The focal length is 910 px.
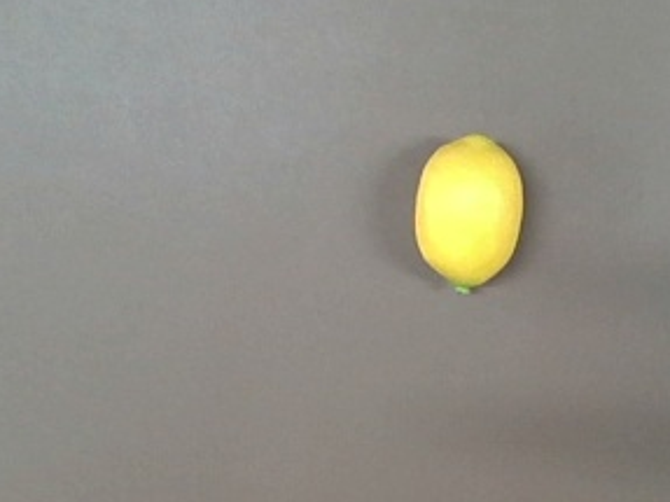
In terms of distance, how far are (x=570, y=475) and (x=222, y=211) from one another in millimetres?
284

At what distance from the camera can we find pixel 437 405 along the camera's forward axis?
0.58m

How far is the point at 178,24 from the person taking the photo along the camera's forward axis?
0.57m

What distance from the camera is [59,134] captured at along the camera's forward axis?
588 millimetres

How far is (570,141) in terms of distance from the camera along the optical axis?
558mm

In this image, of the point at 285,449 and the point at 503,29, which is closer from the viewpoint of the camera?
the point at 503,29

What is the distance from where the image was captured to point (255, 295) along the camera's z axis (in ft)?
1.93

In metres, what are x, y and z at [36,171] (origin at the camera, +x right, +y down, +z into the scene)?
(-0.186, -0.048, 0.592)

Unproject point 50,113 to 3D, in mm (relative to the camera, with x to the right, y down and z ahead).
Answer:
(-175, -83, 587)

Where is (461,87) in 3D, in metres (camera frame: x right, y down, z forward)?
(0.077, -0.098, 0.561)

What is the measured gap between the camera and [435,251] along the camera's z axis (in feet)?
1.72

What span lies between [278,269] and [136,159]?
111mm

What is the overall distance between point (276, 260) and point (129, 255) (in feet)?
0.31

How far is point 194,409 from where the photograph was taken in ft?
1.96

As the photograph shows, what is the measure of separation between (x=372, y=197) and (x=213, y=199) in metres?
0.10

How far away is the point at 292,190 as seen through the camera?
57.8 cm

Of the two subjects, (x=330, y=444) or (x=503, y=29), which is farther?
(x=330, y=444)

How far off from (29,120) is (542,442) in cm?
38.5

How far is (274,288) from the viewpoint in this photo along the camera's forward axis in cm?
58.5

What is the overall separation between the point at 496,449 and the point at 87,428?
0.894 ft
